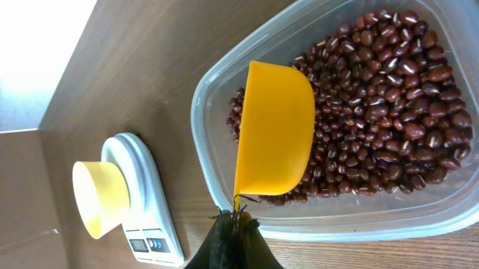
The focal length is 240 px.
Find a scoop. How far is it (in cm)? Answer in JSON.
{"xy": [278, 104], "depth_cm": 11.2}
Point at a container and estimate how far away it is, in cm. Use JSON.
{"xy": [431, 212], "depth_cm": 9.7}
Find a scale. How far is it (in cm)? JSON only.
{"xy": [147, 223], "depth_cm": 37.5}
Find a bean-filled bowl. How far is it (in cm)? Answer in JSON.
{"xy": [391, 198], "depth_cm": 12.5}
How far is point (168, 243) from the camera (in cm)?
34.7
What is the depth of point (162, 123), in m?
0.349
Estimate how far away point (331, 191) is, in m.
0.152
